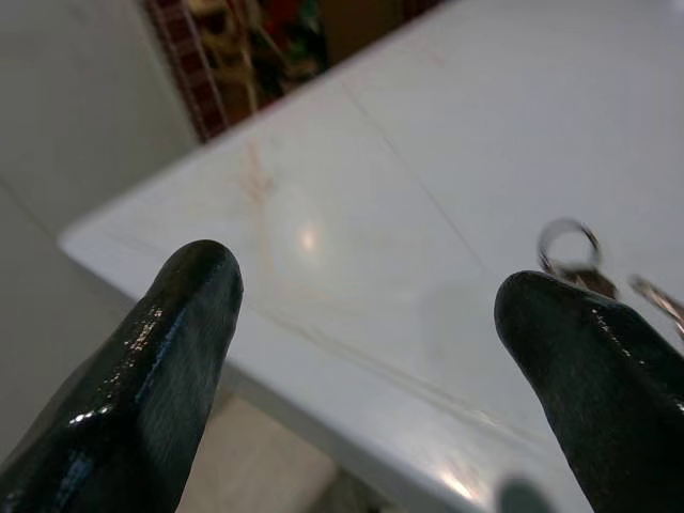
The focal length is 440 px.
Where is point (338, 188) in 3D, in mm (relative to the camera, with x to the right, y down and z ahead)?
(-4, -45, 320)

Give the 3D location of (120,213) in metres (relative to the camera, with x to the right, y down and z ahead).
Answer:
(-0.183, -0.030, 0.355)

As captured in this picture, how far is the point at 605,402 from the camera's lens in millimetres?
69

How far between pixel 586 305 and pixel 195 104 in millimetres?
875

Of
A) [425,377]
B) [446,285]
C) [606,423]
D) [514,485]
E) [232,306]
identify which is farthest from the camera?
[446,285]

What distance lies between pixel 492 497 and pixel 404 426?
0.126ft

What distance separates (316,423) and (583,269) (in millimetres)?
143

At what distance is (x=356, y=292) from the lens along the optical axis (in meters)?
0.230

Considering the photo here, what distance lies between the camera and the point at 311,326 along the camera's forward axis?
0.217m

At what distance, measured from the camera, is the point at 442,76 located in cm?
46.5

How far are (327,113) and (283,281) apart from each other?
248mm

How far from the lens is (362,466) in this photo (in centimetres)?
16.4

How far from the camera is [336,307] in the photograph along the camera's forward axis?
22.4cm

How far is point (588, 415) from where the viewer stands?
0.073 meters

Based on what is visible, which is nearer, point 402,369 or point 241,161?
point 402,369

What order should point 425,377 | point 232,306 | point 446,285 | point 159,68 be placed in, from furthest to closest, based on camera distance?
1. point 159,68
2. point 446,285
3. point 425,377
4. point 232,306

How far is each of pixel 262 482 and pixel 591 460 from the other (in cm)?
96.1

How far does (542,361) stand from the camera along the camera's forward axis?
0.289ft

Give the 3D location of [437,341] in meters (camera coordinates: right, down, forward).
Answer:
(0.042, 0.041, 0.194)

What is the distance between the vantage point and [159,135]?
0.832m

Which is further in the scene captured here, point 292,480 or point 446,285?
point 292,480

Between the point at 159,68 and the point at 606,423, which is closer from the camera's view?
the point at 606,423
